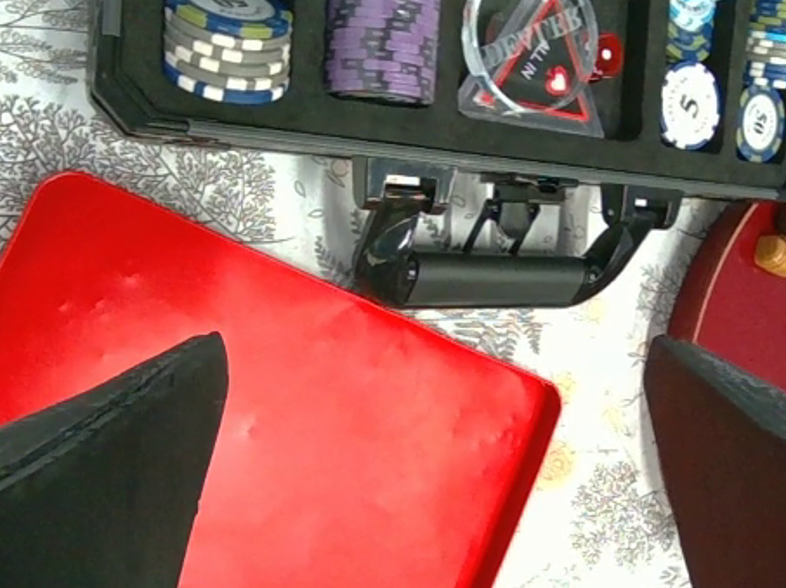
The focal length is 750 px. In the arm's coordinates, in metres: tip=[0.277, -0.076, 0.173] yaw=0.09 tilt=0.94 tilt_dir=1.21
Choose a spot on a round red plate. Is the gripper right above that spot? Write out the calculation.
Round red plate: at (738, 307)
Going straight down, the gripper lands at: (228, 291)
Offset right in the image ~ 0.295 m
Offset up in the image ~ -0.024 m
Image right, in the arm's axes = (cos(yaw), sin(yaw)) = (cos(0.09), sin(0.09)) = (0.996, 0.090)
Image up, in the arm's axes = (-sin(yaw), cos(yaw)) = (-0.090, 0.996)
Move = offset right * image right + offset up * image up = 0.295 * (0.996, 0.090) + (-0.024) * (-0.090, 0.996) = (0.296, 0.003) m
Goal = tip + move = (0.277, -0.076) + (0.296, 0.003) = (0.573, -0.073) m
Distance to move = sqrt(0.296**2 + 0.003**2) = 0.296 m
Lined up (within 0.02 m)? 0.296 >= 0.02, so no
